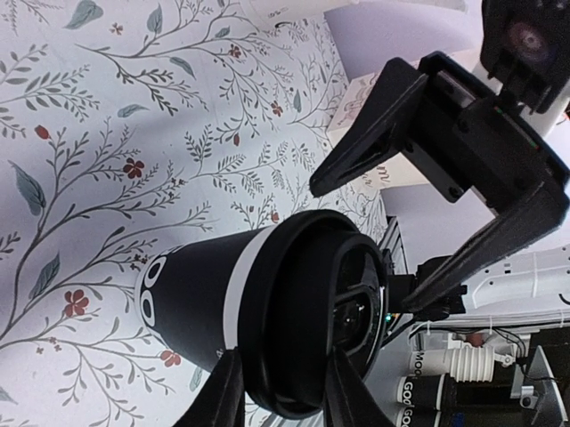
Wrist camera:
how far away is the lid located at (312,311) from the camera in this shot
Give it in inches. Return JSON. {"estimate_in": 3}
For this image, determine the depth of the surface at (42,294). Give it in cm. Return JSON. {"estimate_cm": 12}
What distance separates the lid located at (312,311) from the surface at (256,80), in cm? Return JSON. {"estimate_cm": 26}
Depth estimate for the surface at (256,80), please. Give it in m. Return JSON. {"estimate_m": 0.28}
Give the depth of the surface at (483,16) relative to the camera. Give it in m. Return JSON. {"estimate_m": 0.08}
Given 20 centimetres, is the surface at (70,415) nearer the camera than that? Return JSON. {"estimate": true}
